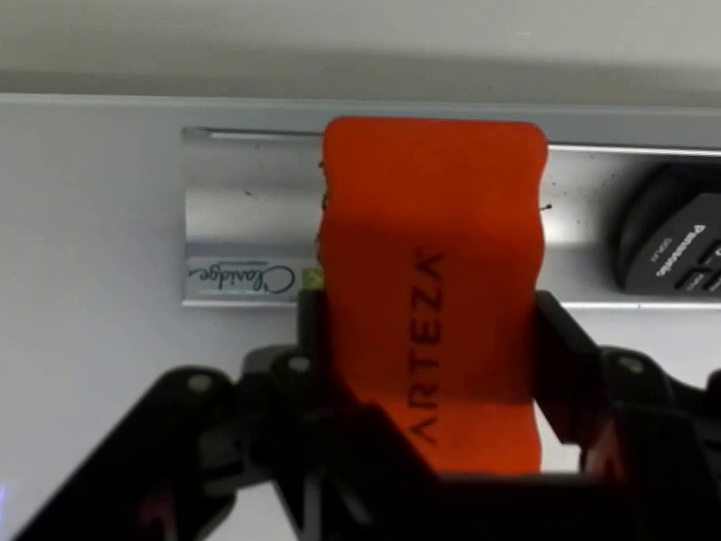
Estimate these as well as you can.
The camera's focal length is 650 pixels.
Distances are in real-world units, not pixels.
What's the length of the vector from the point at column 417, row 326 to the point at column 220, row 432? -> Approximately 6.2 cm.
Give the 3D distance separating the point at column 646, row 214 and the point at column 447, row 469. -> Approximately 12.2 cm.
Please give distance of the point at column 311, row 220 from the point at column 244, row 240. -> Approximately 2.5 cm.
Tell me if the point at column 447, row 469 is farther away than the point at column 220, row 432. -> Yes.
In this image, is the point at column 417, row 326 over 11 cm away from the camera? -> Yes.
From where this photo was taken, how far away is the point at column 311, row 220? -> Approximately 22.2 cm.
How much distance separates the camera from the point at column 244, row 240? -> Approximately 22.2 cm.
